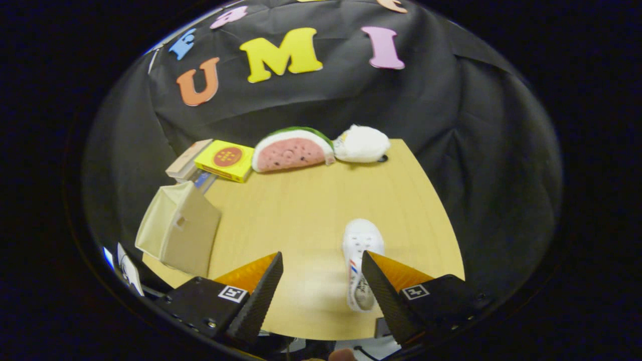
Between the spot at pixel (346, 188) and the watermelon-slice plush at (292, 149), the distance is 23 cm.
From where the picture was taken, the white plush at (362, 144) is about 48 cm away.
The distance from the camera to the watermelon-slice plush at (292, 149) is 51 cm.
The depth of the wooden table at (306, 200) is 46 cm.
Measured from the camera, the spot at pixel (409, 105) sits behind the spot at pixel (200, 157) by 9 cm.
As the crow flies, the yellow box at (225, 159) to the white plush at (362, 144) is 52 cm.
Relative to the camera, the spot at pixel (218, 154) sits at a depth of 57 cm.
